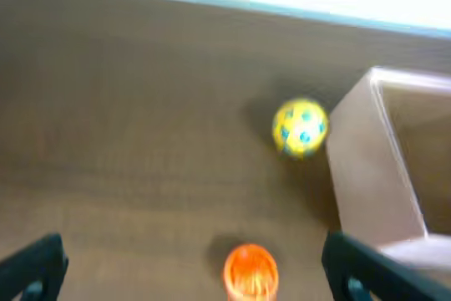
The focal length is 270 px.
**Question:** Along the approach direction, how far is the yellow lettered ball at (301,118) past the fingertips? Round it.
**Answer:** Still 23 centimetres.

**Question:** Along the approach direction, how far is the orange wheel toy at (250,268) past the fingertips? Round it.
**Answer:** Still 11 centimetres.

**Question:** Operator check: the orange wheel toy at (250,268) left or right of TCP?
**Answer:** Right, I think.

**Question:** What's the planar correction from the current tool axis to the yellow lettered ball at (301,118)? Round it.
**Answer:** Move 12 centimetres right and 3 centimetres down.

